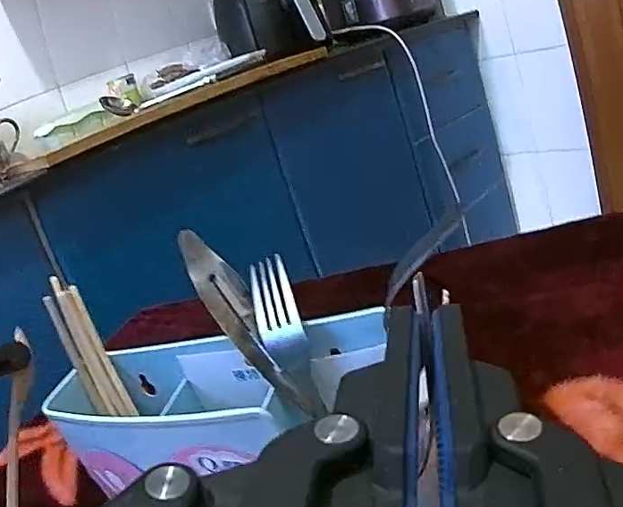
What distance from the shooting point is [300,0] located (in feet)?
3.833

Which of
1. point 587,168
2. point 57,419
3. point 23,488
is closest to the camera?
point 57,419

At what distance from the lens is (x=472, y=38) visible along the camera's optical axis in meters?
1.417

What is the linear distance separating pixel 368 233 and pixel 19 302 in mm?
745

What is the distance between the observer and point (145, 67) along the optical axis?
1.330m

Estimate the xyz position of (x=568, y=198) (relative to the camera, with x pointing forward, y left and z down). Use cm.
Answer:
(147.2, -74.4, -14.9)

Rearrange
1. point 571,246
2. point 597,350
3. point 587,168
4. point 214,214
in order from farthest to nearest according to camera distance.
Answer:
point 587,168 > point 214,214 > point 571,246 > point 597,350

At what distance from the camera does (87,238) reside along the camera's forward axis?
805 mm

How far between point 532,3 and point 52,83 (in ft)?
4.090

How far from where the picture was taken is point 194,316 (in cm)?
57.5

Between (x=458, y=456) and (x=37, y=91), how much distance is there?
1.343 metres

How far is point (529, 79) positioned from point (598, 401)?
4.316 feet

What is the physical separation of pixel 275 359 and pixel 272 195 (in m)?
0.786

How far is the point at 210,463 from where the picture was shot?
0.757ft

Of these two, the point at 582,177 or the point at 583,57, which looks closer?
the point at 583,57

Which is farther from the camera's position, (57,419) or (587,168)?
(587,168)

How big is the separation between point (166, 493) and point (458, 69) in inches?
58.00

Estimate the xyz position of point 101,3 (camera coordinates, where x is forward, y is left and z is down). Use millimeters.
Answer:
(1229, 565, -606)

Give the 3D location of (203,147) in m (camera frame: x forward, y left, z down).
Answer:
(0.924, 0.190, -0.177)

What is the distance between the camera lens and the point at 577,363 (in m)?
0.306

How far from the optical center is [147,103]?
3.647 ft

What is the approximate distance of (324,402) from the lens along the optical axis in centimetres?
26.8

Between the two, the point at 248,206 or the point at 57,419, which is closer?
the point at 57,419
